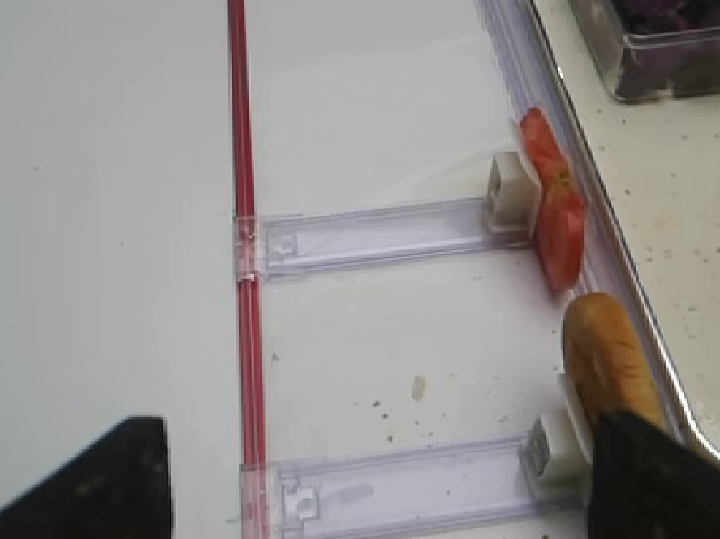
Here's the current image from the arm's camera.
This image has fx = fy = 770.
Input: What depth does the camera see the tray stand tomato slices at pixel [555, 214] at? Give it in inches.
Output: 14 in
Input: How far to the side of the end effector does the tray stand tomato slices at pixel [555, 214] lie? Give it in inches.
Output: Right 3 in
